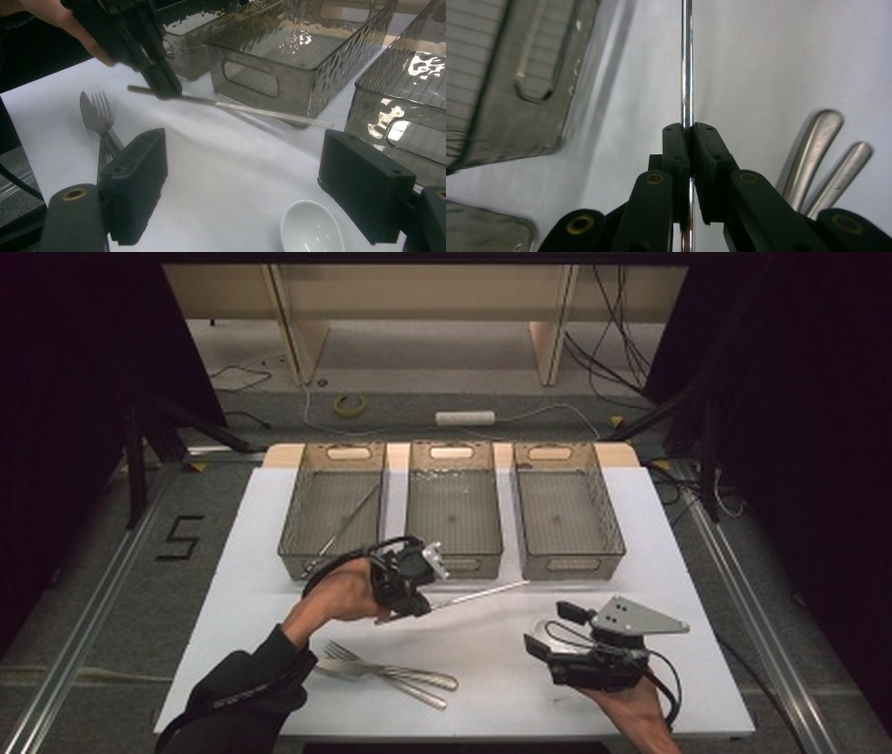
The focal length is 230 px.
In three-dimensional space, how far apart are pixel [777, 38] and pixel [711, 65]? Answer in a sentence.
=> A straight line from pixel [777, 38] to pixel [711, 65] would be 5.1 cm long.
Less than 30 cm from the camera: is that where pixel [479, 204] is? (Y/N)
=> Y
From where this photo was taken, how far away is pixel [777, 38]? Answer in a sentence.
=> The depth at pixel [777, 38] is 16.0 cm.
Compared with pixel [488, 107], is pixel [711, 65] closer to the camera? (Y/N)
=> N
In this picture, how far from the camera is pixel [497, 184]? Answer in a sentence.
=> The estimated depth of pixel [497, 184] from the camera is 15.5 cm.
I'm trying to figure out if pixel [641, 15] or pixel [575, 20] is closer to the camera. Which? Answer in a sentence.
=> Between pixel [641, 15] and pixel [575, 20], the one that comes first in depth is pixel [575, 20].
